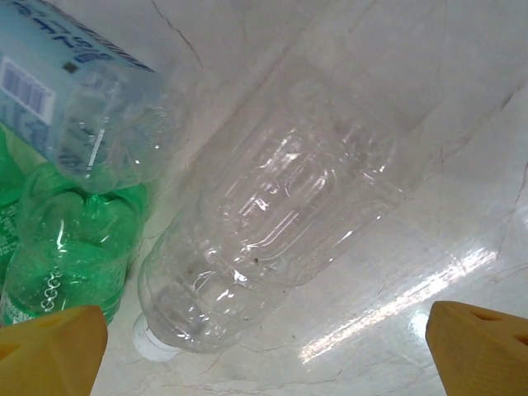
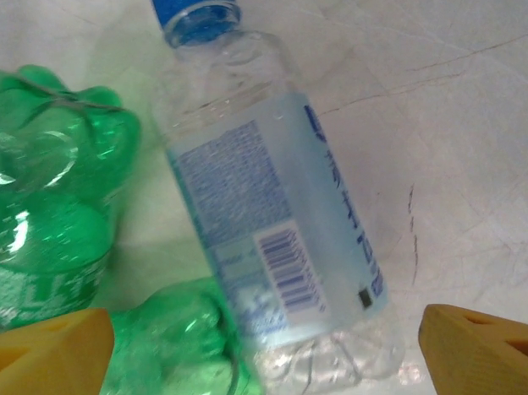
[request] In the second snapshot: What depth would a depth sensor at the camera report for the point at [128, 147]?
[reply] 13.3 centimetres.
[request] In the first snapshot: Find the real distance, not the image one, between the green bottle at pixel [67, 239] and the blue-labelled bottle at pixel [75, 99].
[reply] 6.7 centimetres.
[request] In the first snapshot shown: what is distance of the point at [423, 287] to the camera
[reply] 15.1 centimetres.
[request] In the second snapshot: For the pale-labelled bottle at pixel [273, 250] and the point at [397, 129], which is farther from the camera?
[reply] The point at [397, 129].
